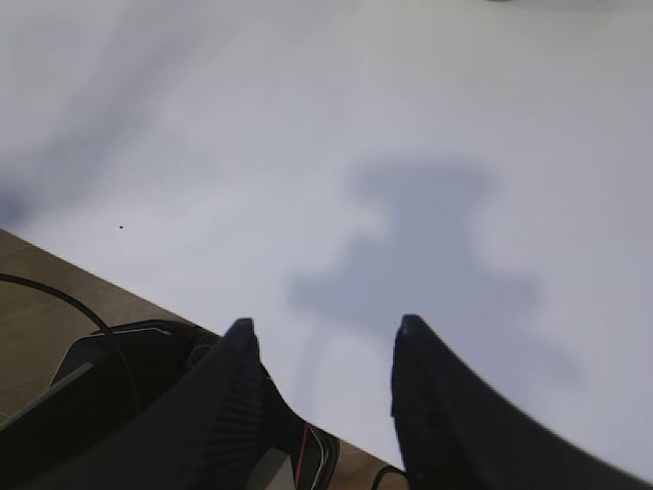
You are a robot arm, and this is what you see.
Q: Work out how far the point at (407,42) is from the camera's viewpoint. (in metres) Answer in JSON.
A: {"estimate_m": 0.399}
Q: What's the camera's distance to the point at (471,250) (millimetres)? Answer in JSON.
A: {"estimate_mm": 356}
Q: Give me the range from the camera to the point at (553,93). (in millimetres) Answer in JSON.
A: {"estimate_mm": 380}
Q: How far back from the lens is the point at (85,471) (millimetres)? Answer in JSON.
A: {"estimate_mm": 64}
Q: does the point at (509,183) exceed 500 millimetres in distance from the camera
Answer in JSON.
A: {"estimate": false}
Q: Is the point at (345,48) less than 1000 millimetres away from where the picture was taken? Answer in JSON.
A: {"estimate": true}
